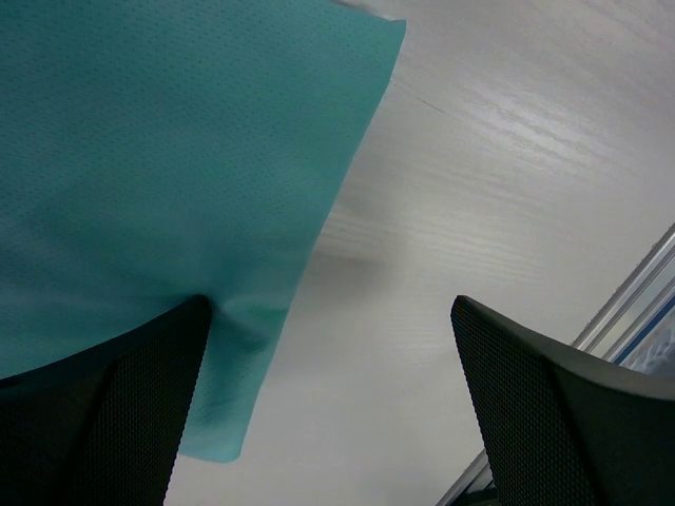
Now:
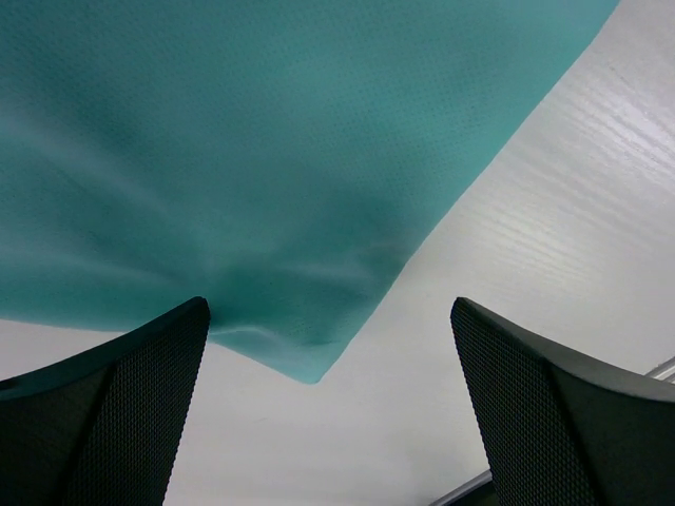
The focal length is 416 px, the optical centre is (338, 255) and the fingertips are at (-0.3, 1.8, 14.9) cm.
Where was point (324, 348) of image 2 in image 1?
[229, 409]
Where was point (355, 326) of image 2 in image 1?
[257, 376]
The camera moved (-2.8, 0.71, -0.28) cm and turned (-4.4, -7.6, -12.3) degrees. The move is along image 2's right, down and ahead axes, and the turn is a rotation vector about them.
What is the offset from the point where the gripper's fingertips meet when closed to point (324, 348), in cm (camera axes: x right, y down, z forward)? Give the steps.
Same point in image 1: (229, 409)
Lens distortion: small
With the camera's turn undone = (229, 409) rotated by (4.4, 7.6, 12.3) degrees = (263, 351)
Shift in x = 263 - 324 = -61 px
Pixels from centre = 263 - 338 = -75 px
Depth = (focal length · move right - pixels from centre · move ahead) / shift = (416 · (-2.8) - (-75) · (-0.28)) / (-61) = (-1164.8 - 21) / (-61) = -1185.8 / (-61) = 19.4 cm
Right of the camera = (x - centre x) · depth / focal length = (324 - 338) · 19.4 / 416 = -0.7 cm
Down from the camera = (y - centre y) · depth / focal length = (348 - 255) · 19.4 / 416 = 4.3 cm
From the fingertips = (right, down, depth) - fingertips = (-0.7, 4.3, 19.4) - (-0.3, 1.8, 14.9) = (-0.4, 2.5, 4.5) cm
Would closing now pinch that exact spot? no
